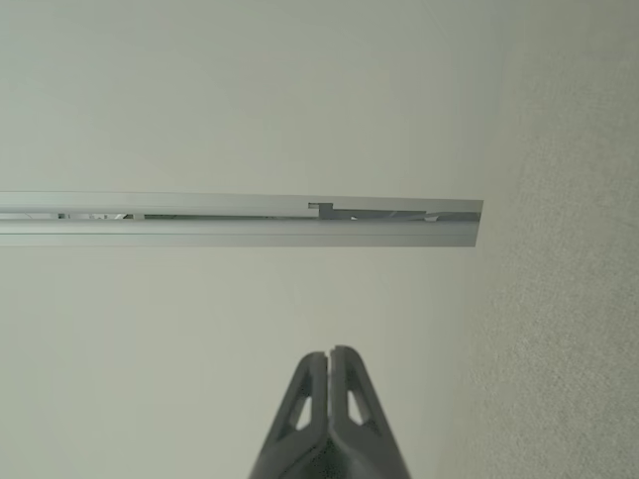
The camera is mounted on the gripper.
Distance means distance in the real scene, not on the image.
- straight-line distance point (238,138) to point (191,77): 89 mm
- straight-line distance point (162,125) to point (38,367): 431 mm
- straight-line distance point (26,222) to point (288,112): 396 mm
